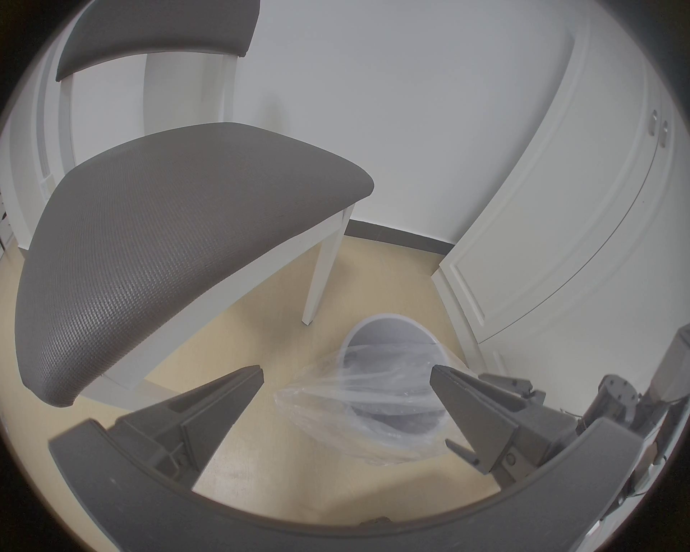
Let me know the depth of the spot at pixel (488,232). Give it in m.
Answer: From the lens, the spot at pixel (488,232) is about 0.572 meters away.
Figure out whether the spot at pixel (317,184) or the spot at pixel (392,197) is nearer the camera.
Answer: The spot at pixel (392,197) and the spot at pixel (317,184) differ in depth, and the closer of them is the spot at pixel (317,184).
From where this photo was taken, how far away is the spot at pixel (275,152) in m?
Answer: Measured from the camera, the spot at pixel (275,152) is 0.199 meters away.
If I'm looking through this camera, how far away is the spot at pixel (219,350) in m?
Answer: The distance from the camera to the spot at pixel (219,350) is 0.404 meters.
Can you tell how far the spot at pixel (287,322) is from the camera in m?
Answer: From the lens, the spot at pixel (287,322) is about 0.522 meters away.
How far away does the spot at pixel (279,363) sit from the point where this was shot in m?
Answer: The photo places the spot at pixel (279,363) at a depth of 0.440 meters.
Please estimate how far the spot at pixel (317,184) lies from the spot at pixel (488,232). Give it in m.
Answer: The spot at pixel (488,232) lies at a distance from the spot at pixel (317,184) of about 0.694 meters.
